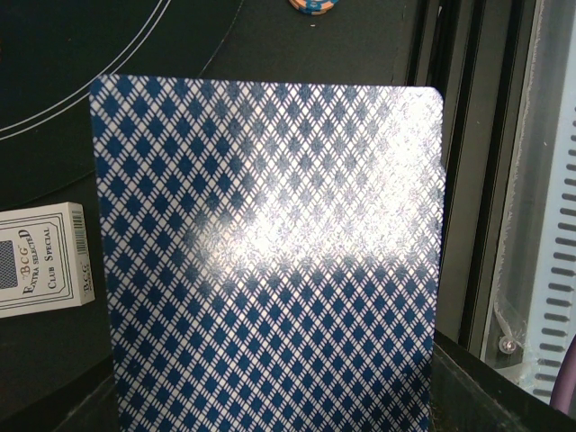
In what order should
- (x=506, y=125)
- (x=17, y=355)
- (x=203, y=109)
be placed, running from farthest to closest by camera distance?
(x=506, y=125) → (x=17, y=355) → (x=203, y=109)

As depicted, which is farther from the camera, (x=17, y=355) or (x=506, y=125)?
(x=506, y=125)

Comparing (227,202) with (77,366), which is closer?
(227,202)

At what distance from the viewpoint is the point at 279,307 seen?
2.62 inches

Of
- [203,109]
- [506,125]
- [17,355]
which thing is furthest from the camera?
[506,125]

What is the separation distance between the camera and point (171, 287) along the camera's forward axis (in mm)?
63

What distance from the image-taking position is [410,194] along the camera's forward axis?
68 mm

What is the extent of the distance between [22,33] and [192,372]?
280 millimetres

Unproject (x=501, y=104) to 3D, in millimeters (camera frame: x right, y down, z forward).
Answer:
(158, -84, 259)

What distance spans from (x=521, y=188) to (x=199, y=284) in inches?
10.64

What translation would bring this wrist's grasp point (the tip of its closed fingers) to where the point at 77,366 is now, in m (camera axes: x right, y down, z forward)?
(-0.140, 0.065, 0.136)

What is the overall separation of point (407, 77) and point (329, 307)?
0.243 m

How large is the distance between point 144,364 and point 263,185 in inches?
1.52

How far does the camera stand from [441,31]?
0.870ft

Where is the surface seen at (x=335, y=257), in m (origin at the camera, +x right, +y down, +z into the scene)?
(0.009, 0.007, 0.067)

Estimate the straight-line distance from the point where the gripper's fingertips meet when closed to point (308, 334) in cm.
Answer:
3.0

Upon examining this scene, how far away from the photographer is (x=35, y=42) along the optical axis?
0.775 feet

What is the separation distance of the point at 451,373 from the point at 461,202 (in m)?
0.213

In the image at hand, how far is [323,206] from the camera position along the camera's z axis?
0.216ft

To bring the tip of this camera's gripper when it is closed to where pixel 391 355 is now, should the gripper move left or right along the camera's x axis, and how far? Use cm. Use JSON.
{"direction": "right", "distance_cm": 2.0}

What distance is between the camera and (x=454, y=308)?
25.2cm

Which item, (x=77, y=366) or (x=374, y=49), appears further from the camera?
(x=374, y=49)

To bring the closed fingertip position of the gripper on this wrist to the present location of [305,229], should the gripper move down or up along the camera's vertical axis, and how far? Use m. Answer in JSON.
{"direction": "up", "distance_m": 0.031}

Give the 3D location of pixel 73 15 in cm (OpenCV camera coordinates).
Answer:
(-14.7, -13.9, 23.9)

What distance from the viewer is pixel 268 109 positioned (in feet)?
0.204

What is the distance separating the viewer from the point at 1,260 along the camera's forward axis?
212 millimetres
